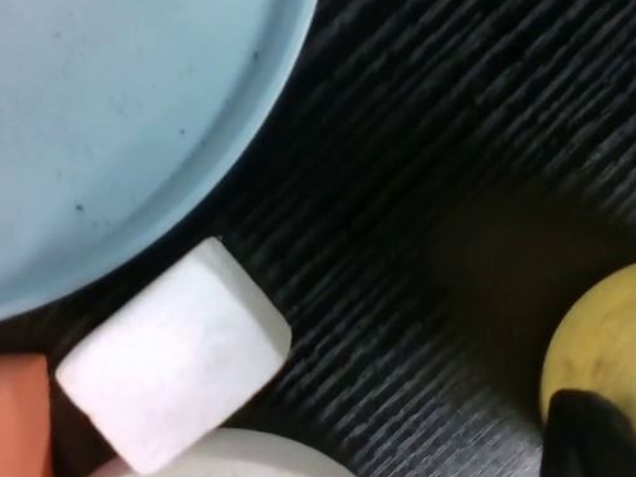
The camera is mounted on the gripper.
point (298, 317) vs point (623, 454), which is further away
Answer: point (298, 317)
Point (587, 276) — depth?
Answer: 0.161 m
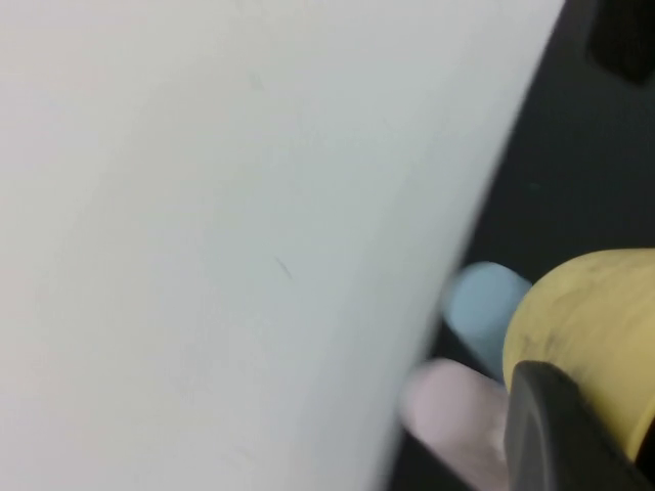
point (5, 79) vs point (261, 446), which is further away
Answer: point (261, 446)
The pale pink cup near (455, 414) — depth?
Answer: 0.440 m
